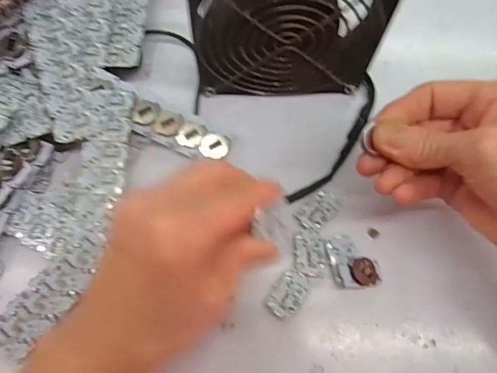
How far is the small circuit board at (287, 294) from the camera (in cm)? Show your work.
Edge pixels: (301, 274), (274, 316)
True size ~ 3.1 cm
Apparent size = sqrt((301 - 274)**2 + (316 - 274)**2) = 50 px
Focal length ~ 410 px
Distance from the camera = focal length * true size / apparent size = 410 * 3.1 / 50 = 25.4 cm
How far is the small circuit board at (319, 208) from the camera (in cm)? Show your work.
Edge pixels: (300, 226), (334, 195)
True size ~ 3.0 cm
Apparent size = sqrt((334 - 300)**2 + (226 - 195)**2) = 46 px
Distance from the camera = focal length * true size / apparent size = 410 * 3.0 / 46 = 26.7 cm
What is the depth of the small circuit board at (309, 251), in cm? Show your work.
Edge pixels: (309, 231), (309, 278)
True size ~ 3.0 cm
Apparent size = 278 - 231 = 47 px
Distance from the camera = focal length * true size / apparent size = 410 * 3.0 / 47 = 26.2 cm
